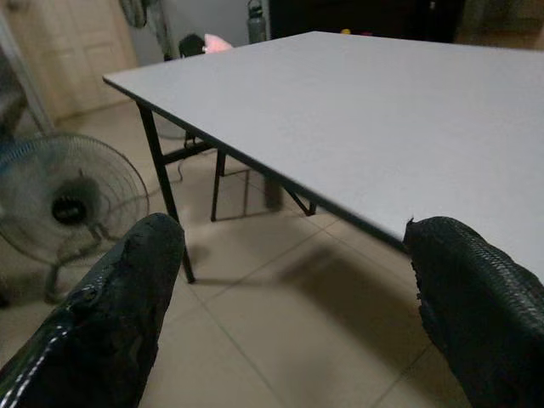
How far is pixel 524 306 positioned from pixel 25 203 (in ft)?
3.715

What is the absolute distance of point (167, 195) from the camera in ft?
2.870

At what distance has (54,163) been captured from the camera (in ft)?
3.177

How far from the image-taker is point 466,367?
7.2 centimetres

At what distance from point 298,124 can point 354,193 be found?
161mm

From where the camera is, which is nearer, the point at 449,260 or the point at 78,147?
the point at 449,260

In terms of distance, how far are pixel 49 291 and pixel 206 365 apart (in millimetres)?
607

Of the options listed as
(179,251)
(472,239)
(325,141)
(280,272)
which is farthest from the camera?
(280,272)

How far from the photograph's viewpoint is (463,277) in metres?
0.073

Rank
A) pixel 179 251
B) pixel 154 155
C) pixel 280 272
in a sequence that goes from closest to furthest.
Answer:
pixel 179 251 < pixel 154 155 < pixel 280 272

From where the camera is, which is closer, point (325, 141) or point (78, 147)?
point (325, 141)

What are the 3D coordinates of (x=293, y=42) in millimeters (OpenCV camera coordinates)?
(54, -388, 849)

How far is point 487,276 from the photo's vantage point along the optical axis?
0.068 m

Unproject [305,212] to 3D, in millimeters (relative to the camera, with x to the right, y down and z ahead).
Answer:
(128, 47, 1312)

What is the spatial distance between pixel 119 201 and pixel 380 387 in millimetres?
900

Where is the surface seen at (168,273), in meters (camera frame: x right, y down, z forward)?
(-0.026, 0.018, 0.087)

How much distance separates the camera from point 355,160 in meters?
0.354

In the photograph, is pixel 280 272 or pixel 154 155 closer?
pixel 154 155

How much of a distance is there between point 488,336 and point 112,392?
0.070 metres

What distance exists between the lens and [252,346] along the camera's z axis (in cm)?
91.2

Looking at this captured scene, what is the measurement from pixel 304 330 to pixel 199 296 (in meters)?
0.339

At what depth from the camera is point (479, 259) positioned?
72 millimetres

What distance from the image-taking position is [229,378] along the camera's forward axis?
0.854 metres
